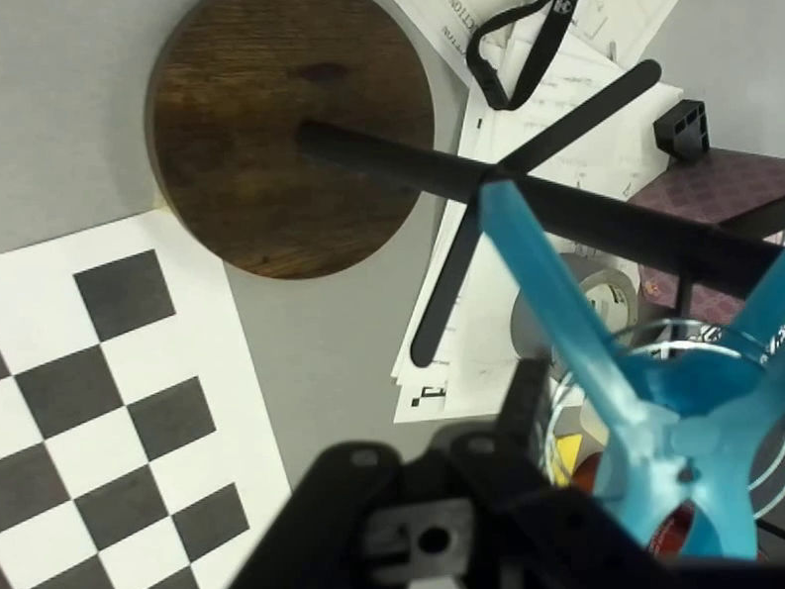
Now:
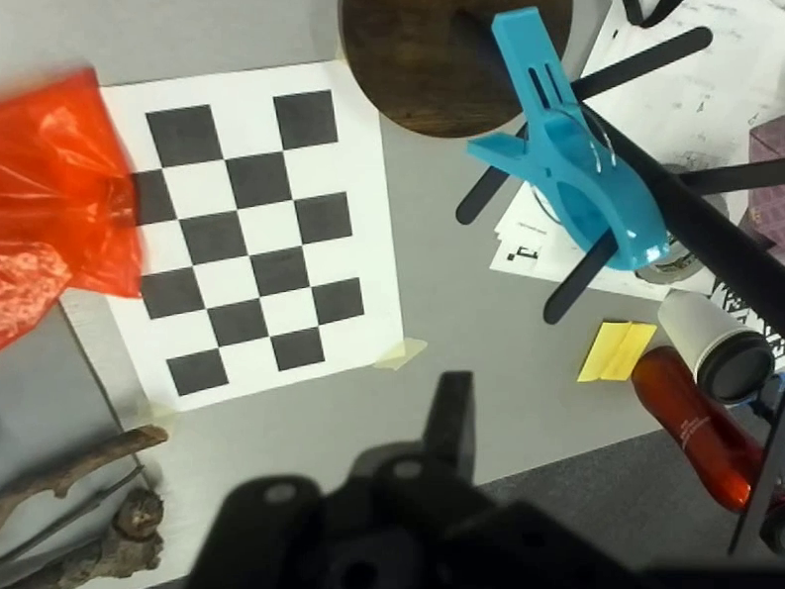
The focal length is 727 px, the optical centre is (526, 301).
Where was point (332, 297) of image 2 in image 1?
[201, 520]
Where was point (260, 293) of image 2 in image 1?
[99, 546]
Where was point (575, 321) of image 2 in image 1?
hidden
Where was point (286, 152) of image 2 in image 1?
[105, 345]
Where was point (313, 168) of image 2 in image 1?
[146, 357]
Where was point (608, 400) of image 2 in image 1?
hidden
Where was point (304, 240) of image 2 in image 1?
[150, 455]
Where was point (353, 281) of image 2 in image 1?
[228, 489]
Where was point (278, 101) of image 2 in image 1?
[82, 278]
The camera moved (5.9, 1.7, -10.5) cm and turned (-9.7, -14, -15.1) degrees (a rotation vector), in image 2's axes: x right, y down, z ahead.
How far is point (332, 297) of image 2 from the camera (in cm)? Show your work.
Same point in image 1: (201, 520)
Lens distortion: small
With the camera's turn undone = (201, 520) rotated by (9.7, 14, 15.1) degrees = (376, 320)
Disparity in x = 376 - 332 = 44 px
Pixels from centre = 376 - 526 = -150 px
Depth = (focal length * move right - pixels from centre * move ahead) / disparity = (727 * 5.9 - (-150) * (-10.5)) / 44 = (4289.3 - 1575) / 44 = 2714.3 / 44 = 61.7 cm
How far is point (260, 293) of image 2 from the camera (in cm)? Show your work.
Same point in image 1: (99, 546)
Lens distortion: small
With the camera's turn undone = (99, 546) rotated by (9.7, 14, 15.1) degrees = (292, 317)
Disparity in x = 292 - 260 = 32 px
Pixels from centre = 292 - 526 = -234 px
Depth = (focal length * move right - pixels from centre * move ahead) / disparity = (727 * 5.9 - (-234) * (-10.5)) / 32 = (4289.3 - 2457) / 32 = 1832.3 / 32 = 57.3 cm
